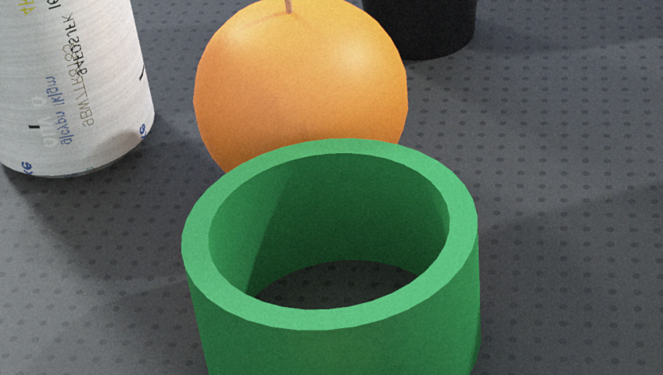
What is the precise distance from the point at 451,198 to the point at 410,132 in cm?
11.5

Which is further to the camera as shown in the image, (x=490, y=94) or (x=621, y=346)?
(x=490, y=94)

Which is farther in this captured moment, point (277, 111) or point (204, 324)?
point (277, 111)

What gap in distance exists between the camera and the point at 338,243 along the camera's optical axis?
0.451 meters

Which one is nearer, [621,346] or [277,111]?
[621,346]

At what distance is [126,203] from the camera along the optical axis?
0.495 meters

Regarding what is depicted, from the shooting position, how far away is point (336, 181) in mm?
434

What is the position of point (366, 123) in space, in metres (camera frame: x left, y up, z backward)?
(-0.012, 0.023, -0.445)

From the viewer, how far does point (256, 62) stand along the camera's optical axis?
1.445ft

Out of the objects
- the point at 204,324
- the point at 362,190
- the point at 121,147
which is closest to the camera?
the point at 204,324

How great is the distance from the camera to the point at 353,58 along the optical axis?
0.443 m

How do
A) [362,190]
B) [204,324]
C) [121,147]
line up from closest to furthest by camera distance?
[204,324]
[362,190]
[121,147]

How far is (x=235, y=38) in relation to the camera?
0.451 metres

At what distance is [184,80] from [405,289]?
0.732 feet

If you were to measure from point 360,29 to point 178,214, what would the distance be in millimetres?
102

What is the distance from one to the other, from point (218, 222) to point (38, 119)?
0.114m

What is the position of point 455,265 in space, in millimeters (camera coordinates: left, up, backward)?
(-37, -23, -377)

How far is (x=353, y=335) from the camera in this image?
0.363 m

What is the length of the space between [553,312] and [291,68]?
122 millimetres

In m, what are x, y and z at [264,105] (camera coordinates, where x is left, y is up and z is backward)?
(0.023, 0.028, -0.438)

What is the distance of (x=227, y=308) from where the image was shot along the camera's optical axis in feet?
1.218

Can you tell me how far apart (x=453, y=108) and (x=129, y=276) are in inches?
6.04

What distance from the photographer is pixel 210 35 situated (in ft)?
1.936
